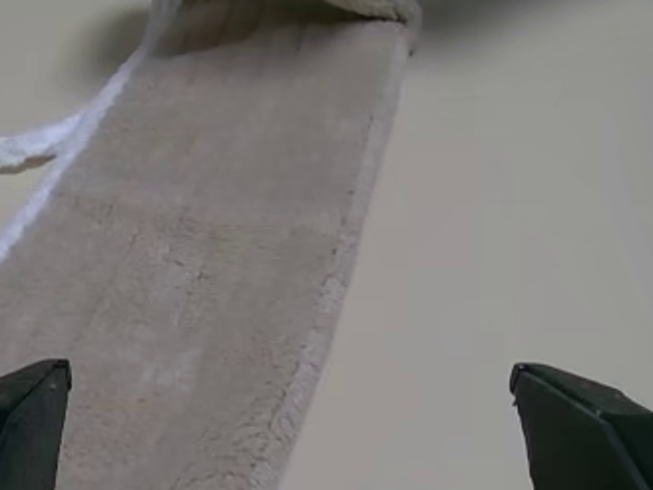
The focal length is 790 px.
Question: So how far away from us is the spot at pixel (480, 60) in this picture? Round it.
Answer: 36 centimetres

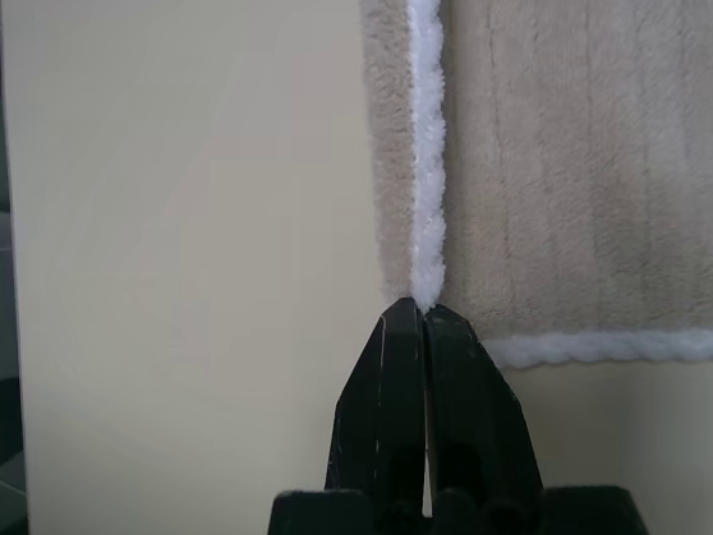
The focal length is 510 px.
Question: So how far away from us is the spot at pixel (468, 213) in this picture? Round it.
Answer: 13 centimetres

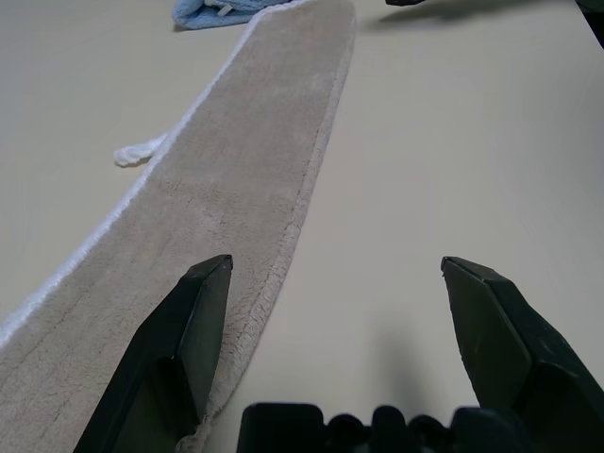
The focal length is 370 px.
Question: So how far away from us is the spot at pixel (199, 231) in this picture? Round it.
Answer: 22 centimetres

